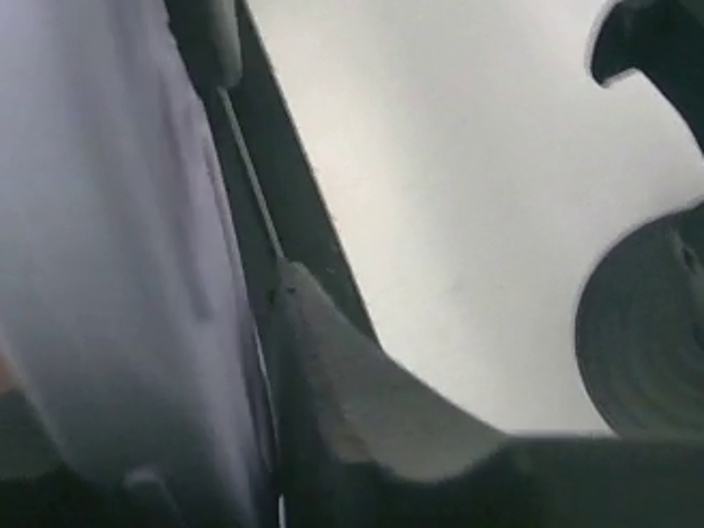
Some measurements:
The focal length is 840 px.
The spot at (421,295) sits 41 centimeters from the camera.
Seen from the camera, of the spot at (559,174) and the spot at (271,168) the further one is the spot at (271,168).
As far as I can tell, the spot at (499,28) is 44 centimeters from the camera.
The spot at (65,475) appears at a camera distance of 6 centimeters.
The distance from the camera to the spot at (657,189) minus the distance to the spot at (623,44) comes out to 20 centimeters.
The spot at (421,295) lies at a distance from the spot at (623,44) of about 24 centimeters.
